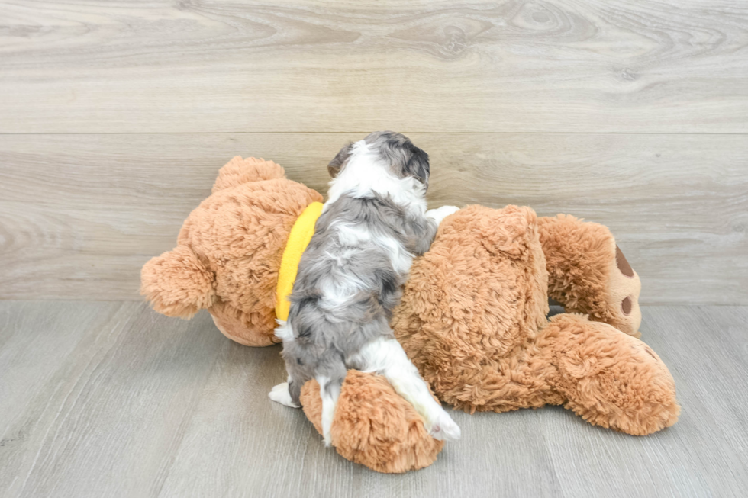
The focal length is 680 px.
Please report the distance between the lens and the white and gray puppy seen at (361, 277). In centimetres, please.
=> Approx. 55.2 centimetres.
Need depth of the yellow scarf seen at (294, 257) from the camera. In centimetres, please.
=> Approx. 59.9 centimetres.
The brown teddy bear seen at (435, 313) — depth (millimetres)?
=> Approx. 577 millimetres.
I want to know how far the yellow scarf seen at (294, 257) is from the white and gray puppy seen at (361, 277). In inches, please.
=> Approx. 3.1 inches.
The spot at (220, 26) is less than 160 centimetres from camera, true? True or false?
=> True.
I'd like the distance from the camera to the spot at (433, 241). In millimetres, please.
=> Approx. 611 millimetres.
